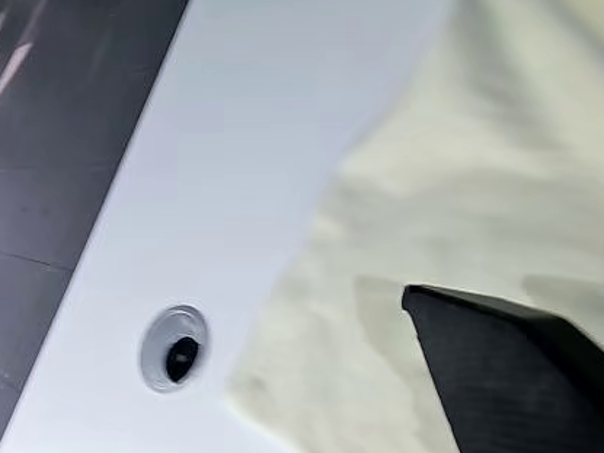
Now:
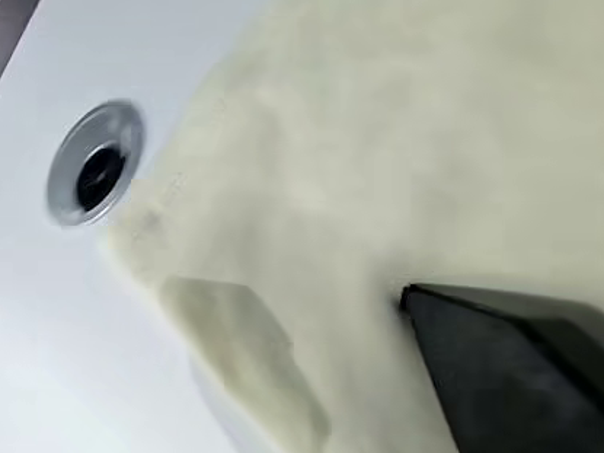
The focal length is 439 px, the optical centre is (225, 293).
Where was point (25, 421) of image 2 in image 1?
out of view
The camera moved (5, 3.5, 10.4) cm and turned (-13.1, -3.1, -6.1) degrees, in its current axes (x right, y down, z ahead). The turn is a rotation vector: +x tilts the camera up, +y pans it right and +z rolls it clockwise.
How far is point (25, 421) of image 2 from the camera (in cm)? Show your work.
Match in image 1: out of view, so can't triangulate
Depth ≈ 18.0 cm
